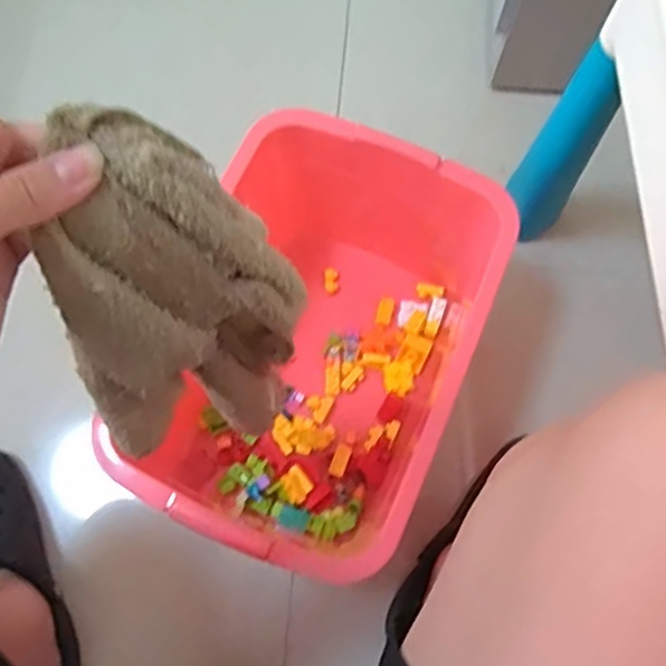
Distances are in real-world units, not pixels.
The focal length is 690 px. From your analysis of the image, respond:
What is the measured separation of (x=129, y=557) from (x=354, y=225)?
45.5 cm

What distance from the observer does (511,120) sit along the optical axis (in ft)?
3.086

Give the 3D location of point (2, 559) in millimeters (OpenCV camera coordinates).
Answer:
(-325, 223, 677)

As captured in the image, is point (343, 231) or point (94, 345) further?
point (343, 231)

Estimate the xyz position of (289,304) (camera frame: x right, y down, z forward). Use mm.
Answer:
(-23, -15, 369)

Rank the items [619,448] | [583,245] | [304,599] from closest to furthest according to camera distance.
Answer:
[619,448]
[304,599]
[583,245]

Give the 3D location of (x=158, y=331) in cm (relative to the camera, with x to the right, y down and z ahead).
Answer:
(-7.7, -0.1, 30.3)

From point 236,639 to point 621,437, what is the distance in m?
0.568

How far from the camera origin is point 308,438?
76.4 cm

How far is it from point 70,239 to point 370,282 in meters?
0.589

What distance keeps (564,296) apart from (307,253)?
1.089 ft

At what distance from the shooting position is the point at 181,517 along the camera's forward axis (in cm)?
55.5

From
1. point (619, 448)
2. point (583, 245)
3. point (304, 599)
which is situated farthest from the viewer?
point (583, 245)

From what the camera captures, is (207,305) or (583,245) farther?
(583,245)

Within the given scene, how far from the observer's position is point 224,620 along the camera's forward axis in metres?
0.750

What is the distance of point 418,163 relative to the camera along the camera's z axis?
2.174 ft

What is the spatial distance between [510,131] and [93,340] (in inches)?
30.84

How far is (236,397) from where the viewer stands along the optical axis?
48.1cm

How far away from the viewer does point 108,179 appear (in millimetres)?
257

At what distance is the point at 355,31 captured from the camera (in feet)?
3.145

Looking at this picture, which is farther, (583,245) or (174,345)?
(583,245)

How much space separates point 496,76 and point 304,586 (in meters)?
0.686

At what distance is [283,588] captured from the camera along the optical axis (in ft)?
2.469
